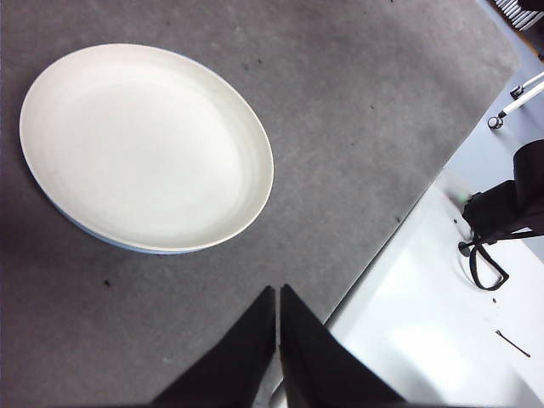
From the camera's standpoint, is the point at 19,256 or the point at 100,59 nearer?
the point at 19,256

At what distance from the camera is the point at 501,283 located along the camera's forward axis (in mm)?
494

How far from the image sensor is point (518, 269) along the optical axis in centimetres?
52.2

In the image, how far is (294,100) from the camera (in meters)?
0.456

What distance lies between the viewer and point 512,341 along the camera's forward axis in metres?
0.462

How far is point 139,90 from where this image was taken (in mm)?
362

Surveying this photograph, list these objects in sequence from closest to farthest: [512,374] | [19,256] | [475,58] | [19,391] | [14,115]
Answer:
1. [19,391]
2. [19,256]
3. [14,115]
4. [512,374]
5. [475,58]

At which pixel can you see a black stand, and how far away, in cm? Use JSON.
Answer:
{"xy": [501, 212], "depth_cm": 47.3}

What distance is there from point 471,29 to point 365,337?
671 mm

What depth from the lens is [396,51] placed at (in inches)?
23.65

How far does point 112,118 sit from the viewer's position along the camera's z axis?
340mm

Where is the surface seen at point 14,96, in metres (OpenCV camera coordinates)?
(-0.215, -0.088, 0.315)

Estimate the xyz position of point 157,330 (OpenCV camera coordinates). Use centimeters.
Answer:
(-9.2, 9.6, 29.4)

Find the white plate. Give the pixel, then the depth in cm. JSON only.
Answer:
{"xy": [144, 144], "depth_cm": 34.4}

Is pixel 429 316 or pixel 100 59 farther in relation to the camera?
pixel 429 316

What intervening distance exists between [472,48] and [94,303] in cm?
75.6

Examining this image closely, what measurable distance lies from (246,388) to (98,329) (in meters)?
0.244

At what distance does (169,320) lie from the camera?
30.1 centimetres

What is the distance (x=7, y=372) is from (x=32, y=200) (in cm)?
12.0
